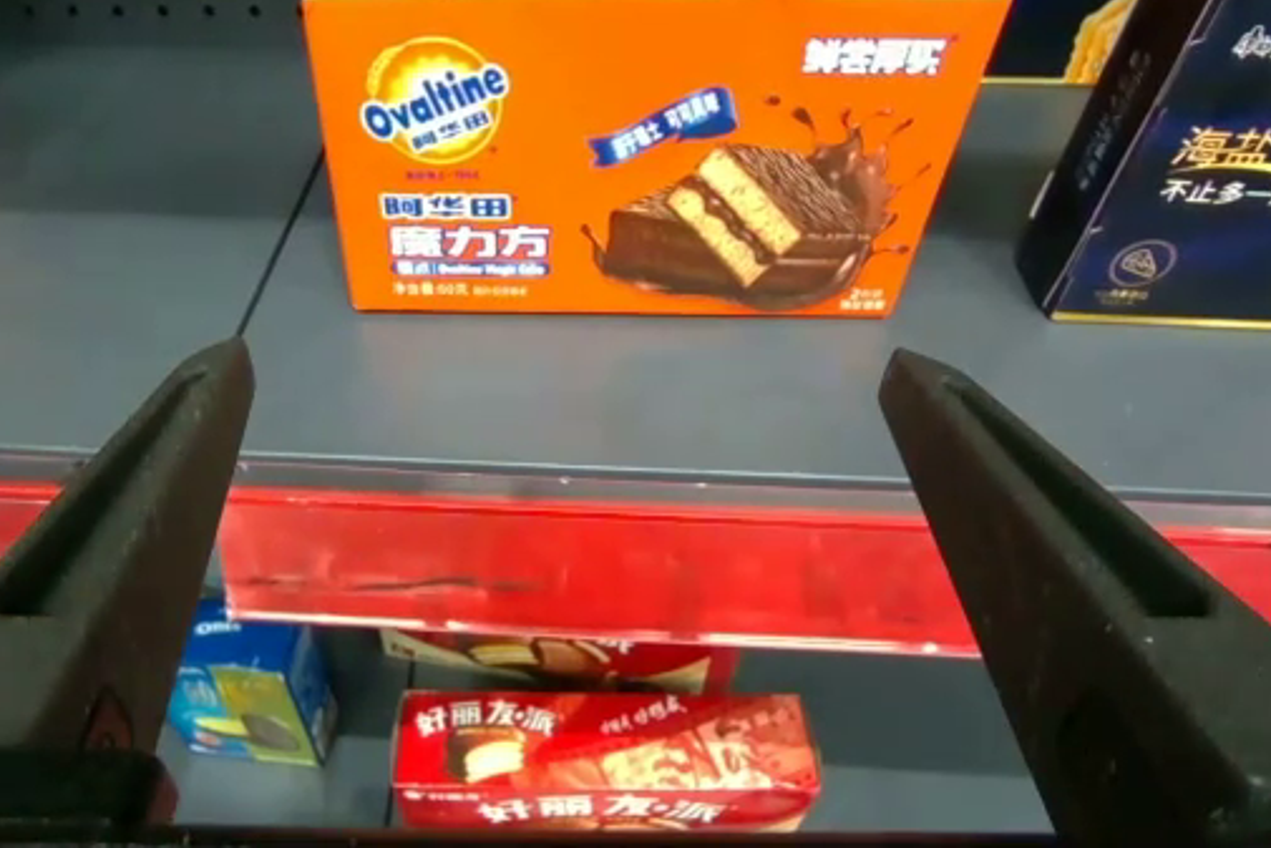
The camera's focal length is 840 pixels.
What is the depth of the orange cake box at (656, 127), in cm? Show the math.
Real size ~ 18.1 cm
Endpoints: (324, 123), (961, 131)
Size in the image = sqrt((961 - 324)**2 + (131 - 123)**2) = 637 px
Distance = focal length * real size / size in the image = 840 * 18.1 / 637 = 23.9 cm
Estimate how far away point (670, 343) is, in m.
0.269
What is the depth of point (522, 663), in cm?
55.0
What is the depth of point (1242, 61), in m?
0.218
